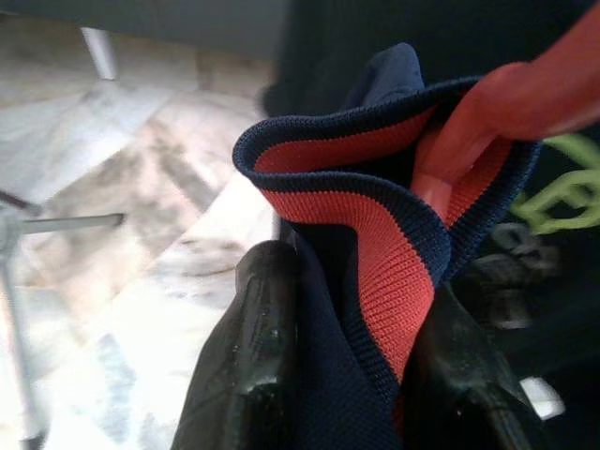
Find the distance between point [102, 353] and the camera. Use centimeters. I'd estimate 73 cm.
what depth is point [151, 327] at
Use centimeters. Point [151, 327] sits about 77 cm away.
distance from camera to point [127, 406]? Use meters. The depth is 0.68 m.
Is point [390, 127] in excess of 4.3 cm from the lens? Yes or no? yes
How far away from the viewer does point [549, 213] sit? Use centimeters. Close to 24 cm.
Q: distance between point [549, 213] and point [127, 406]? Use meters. 0.73 m or so.
